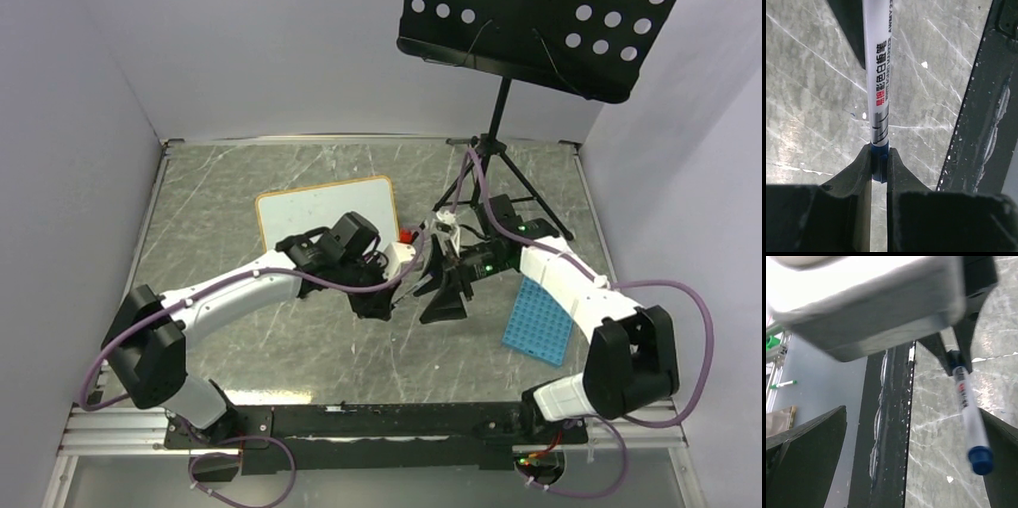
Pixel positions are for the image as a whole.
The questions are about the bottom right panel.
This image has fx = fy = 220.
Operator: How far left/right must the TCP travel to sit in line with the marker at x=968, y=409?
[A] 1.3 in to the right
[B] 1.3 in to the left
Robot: [A] 1.3 in to the right
